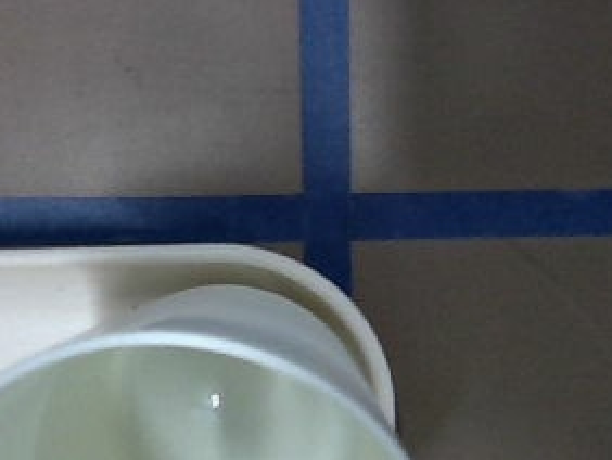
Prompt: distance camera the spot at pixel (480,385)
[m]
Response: 0.213 meters.

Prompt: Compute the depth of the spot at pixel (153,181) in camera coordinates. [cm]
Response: 20.9 centimeters.

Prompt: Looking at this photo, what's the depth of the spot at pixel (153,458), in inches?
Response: 8.5 inches.

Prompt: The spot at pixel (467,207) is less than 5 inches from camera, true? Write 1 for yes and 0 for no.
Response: 0

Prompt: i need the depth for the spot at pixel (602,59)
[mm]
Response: 202 millimeters.

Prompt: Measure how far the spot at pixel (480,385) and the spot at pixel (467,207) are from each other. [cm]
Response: 3.9 centimeters.

